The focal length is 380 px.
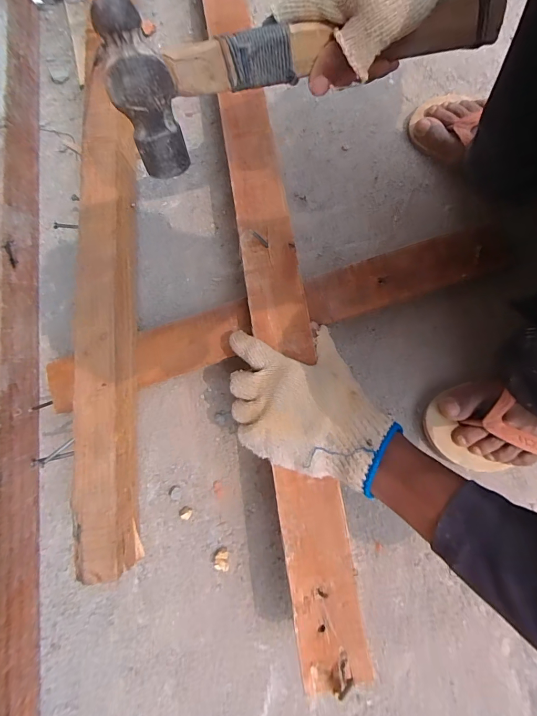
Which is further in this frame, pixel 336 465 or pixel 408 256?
pixel 408 256

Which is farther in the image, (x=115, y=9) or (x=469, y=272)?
(x=469, y=272)

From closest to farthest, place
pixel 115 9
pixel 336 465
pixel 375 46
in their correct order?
pixel 115 9, pixel 375 46, pixel 336 465

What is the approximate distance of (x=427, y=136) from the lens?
418 millimetres

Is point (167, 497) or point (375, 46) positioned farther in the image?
point (167, 497)

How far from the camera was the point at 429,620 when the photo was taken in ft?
1.465

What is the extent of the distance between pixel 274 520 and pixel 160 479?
5.06 inches

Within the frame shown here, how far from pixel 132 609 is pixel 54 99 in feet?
1.958

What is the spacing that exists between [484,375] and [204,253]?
1.134 feet

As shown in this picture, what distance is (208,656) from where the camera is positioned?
451mm

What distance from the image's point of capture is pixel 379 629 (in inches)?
17.58

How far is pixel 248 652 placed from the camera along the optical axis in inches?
17.74

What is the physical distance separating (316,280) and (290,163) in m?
0.169

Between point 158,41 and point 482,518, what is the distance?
61.9 centimetres

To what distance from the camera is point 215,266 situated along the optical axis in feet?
1.441

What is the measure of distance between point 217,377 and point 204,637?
253mm

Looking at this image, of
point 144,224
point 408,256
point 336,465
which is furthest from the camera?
point 144,224

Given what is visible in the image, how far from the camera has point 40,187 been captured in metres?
0.430

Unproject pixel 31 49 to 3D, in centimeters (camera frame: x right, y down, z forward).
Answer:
(-30.5, -39.9, 41.3)

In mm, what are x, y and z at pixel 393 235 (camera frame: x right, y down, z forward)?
(155, -157, 441)

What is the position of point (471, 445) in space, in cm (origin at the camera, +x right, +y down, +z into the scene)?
(21.1, 8.1, 42.1)

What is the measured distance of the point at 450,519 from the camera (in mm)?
270

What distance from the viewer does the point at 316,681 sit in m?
0.358
